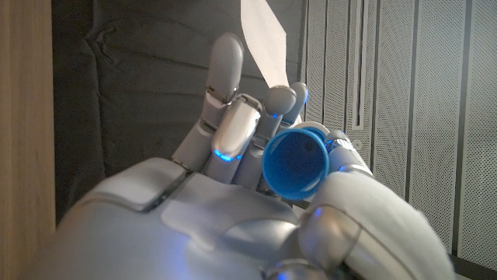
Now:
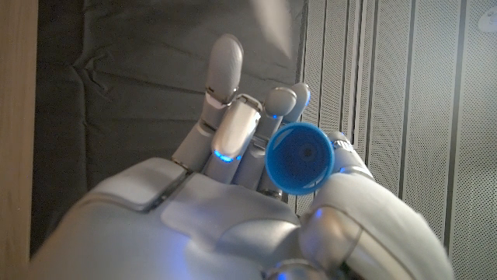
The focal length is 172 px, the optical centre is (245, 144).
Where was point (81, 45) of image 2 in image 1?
[91, 19]
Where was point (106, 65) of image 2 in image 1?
[115, 39]
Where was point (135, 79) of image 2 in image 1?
[143, 53]
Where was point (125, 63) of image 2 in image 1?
[133, 37]
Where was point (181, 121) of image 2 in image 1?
[187, 96]
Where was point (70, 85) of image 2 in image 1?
[83, 57]
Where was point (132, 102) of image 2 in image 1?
[141, 75]
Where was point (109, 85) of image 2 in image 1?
[118, 58]
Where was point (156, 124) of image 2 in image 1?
[164, 97]
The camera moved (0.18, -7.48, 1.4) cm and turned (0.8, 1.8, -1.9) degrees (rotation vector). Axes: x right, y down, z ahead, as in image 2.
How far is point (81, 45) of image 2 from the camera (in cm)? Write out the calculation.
Match in image 1: (91, 19)
Lens distortion: small, but non-square pixels can throw off triangulation
Depth by eye ≈ 38.3 cm
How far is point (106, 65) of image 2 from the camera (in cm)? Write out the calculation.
Match in image 1: (115, 39)
Lens distortion: small, but non-square pixels can throw off triangulation
Depth by eye ≈ 41.1 cm
